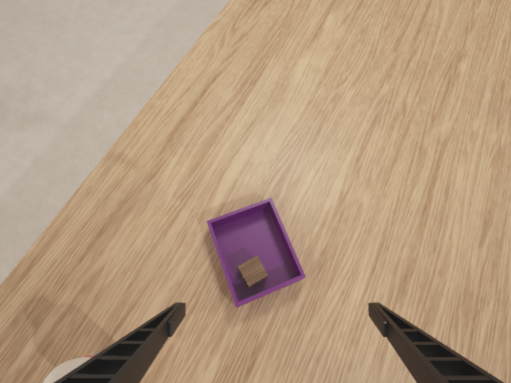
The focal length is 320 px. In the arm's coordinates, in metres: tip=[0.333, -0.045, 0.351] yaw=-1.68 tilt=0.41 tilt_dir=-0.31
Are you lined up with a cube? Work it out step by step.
Cube: pixel (252, 271)
Where the gripper would land: (256, 315)
Gap right in the picture ≈ -0.007 m
Gap up in the picture ≈ 0.055 m
Picture right, in the arm's axes = (cos(yaw), sin(yaw)) = (cos(-1.68), sin(-1.68)) = (-0.109, -0.994)
Picture up, in the arm's axes = (-sin(yaw), cos(yaw)) = (0.994, -0.109)
Move = gap right × picture right + gap up × picture up = -0.007 × (-0.109, -0.994) + 0.055 × (0.994, -0.109) = (0.055, 0.001) m
New position = tip + move = (0.333, -0.045) + (0.055, 0.001) = (0.388, -0.044) m
Distance to move = √(0.055² + 0.001²) = 0.055 m
Lined up (within 0.02 m)? 0.055 ≥ 0.02, so no
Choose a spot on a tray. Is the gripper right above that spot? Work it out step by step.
Tray: pixel (251, 241)
Where the gripper would land: (256, 315)
Gap right in the picture ≈ -0.009 m
Gap up in the picture ≈ 0.103 m
Picture right, in the arm's axes = (cos(yaw), sin(yaw)) = (cos(-1.68), sin(-1.68)) = (-0.109, -0.994)
Picture up, in the arm's axes = (-sin(yaw), cos(yaw)) = (0.994, -0.109)
Move = gap right × picture right + gap up × picture up = -0.009 × (-0.109, -0.994) + 0.103 × (0.994, -0.109) = (0.103, -0.002) m
New position = tip + move = (0.333, -0.045) + (0.103, -0.002) = (0.436, -0.047) m
Distance to move = √(0.103² + (-0.002)²) = 0.103 m
Lined up (within 0.02 m)? 0.103 ≥ 0.02, so no
